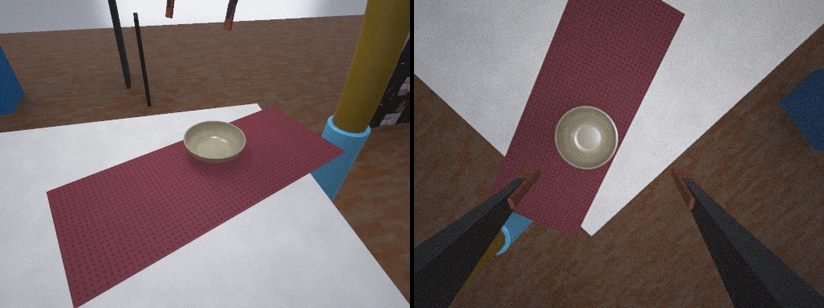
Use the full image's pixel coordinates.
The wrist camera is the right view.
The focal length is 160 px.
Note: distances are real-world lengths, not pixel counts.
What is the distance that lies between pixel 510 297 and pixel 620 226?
1191 mm

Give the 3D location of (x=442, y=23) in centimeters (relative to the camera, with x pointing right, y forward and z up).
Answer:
(-34.4, 31.0, 25.5)

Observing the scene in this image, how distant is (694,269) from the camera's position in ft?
4.63

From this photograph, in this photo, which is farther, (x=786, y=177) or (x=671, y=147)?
(x=786, y=177)

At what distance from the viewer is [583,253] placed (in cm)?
136.4

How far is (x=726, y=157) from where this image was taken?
1.27 meters

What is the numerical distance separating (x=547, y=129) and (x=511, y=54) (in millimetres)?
163

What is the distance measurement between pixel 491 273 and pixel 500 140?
170.3 cm

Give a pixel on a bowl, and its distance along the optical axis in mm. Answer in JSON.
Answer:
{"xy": [586, 137], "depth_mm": 342}

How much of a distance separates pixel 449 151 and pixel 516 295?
1.34 metres

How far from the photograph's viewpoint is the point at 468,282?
0.26 meters

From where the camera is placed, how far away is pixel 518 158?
0.35 meters

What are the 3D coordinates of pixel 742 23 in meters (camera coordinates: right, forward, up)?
(0.251, 0.321, 0.266)

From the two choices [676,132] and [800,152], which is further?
[800,152]

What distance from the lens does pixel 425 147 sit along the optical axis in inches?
47.77

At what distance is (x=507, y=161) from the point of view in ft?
1.15

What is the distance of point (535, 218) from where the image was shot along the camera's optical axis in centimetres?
36.9
